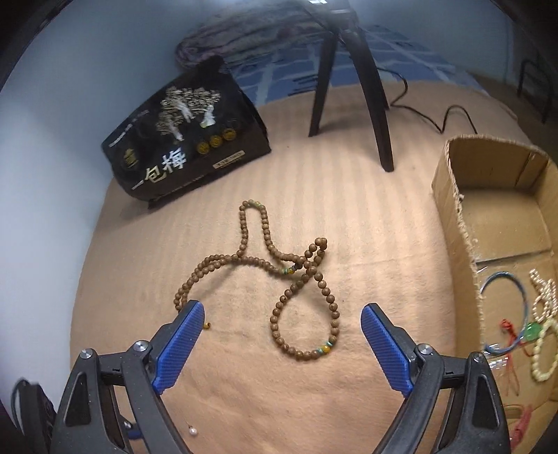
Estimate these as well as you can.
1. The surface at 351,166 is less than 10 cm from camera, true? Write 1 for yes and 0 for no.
0
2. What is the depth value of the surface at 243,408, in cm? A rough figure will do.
15 cm
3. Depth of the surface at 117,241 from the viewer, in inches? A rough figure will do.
13 in
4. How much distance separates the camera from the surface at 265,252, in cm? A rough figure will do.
21 cm
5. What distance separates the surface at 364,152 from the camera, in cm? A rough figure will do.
23 cm
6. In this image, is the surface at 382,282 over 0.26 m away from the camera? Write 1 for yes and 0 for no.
0
